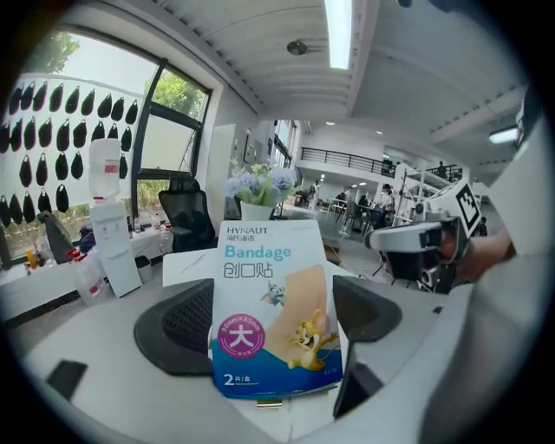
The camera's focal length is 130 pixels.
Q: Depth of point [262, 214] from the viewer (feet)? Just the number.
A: 1.0
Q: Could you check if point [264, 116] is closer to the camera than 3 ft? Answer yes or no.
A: No.
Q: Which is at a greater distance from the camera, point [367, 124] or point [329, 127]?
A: point [329, 127]
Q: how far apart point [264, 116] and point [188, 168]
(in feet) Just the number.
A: 6.6
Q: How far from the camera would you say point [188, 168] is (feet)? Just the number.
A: 6.0
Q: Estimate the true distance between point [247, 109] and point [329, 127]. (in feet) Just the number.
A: 12.0
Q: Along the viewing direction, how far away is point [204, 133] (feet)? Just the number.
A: 5.5
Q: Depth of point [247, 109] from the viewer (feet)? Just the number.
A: 7.2
